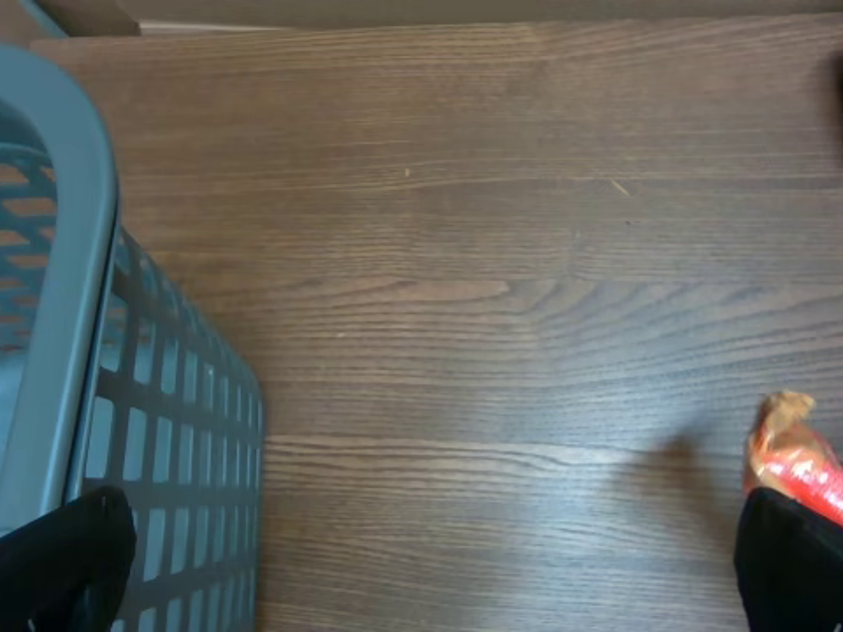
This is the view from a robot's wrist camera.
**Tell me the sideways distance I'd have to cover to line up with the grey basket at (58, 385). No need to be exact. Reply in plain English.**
Maybe 10 centimeters left.

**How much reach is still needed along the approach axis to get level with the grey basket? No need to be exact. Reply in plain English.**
Around 5 centimeters to go.

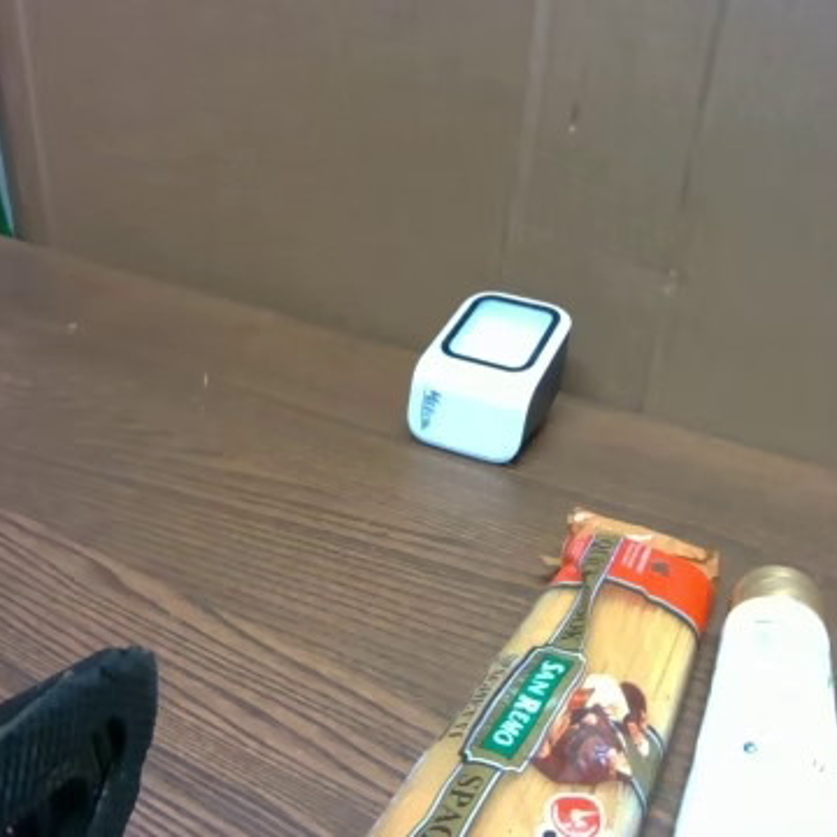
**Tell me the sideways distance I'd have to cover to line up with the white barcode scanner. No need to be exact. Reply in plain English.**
Maybe 2 centimeters left.

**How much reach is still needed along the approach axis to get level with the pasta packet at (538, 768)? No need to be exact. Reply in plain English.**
Around 12 centimeters to go.

